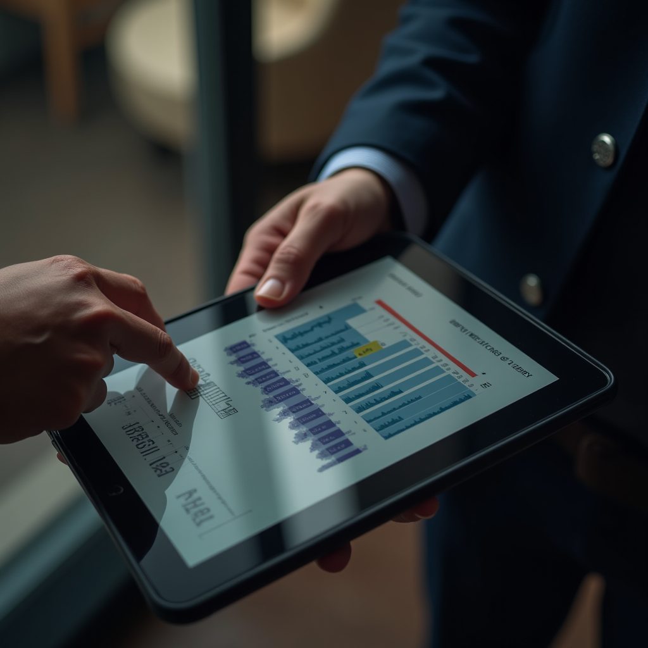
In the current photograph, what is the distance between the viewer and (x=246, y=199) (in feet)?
3.92

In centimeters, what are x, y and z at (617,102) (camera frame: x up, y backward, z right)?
(17, -51, 23)

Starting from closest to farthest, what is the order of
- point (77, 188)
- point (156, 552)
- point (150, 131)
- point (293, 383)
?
point (156, 552) → point (293, 383) → point (77, 188) → point (150, 131)

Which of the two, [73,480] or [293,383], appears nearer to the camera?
[293,383]

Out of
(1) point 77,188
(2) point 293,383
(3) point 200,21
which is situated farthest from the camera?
(1) point 77,188

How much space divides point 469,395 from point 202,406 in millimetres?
194

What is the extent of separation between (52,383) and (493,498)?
52 cm

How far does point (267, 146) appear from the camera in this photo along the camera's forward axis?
1.87 meters

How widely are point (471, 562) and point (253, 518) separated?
446 mm

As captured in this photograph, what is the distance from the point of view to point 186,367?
48 centimetres

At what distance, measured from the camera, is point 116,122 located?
1.68m

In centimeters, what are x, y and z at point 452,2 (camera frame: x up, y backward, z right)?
(31, -64, 13)

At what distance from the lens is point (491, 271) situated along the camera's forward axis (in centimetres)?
66

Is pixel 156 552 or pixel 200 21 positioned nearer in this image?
pixel 156 552

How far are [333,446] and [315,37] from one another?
151 centimetres

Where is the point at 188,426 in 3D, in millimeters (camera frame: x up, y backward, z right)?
(-72, -465, -96)

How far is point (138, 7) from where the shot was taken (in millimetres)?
1719

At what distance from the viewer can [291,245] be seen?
55 centimetres

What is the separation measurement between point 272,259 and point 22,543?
752 mm

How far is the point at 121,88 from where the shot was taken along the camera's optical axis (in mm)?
1756

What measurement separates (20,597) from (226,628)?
34cm

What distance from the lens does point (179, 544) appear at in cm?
40

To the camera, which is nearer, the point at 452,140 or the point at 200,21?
the point at 452,140
